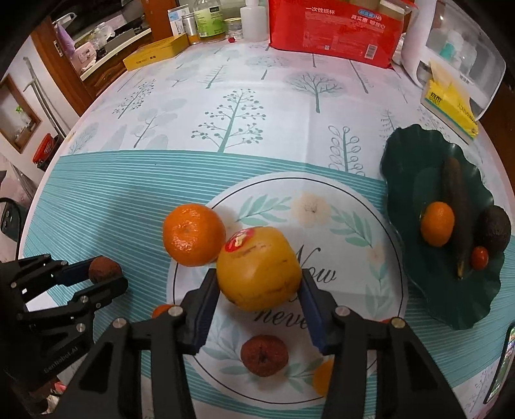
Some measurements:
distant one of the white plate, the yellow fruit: white plate
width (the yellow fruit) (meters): 0.045
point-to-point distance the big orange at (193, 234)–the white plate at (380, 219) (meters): 0.154
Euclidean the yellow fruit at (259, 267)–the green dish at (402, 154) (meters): 0.189
